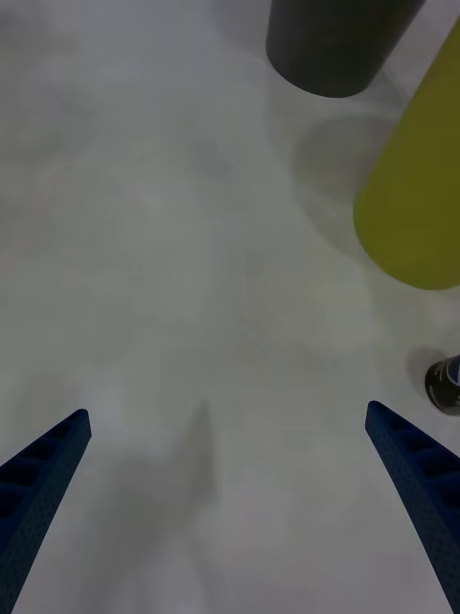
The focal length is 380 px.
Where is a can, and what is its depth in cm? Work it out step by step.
Position in the image: (445, 385)
Endpoints: (442, 361), (442, 412)
Apparent span = 412 − 361 = 51 px
Actual span ≈ 4.7 cm
Distance = focal length × actual span / apparent span = 380 × 4.7 / 51 = 35.0 cm
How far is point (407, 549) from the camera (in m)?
0.302
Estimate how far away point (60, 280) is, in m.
0.327
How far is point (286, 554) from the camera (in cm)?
28.4
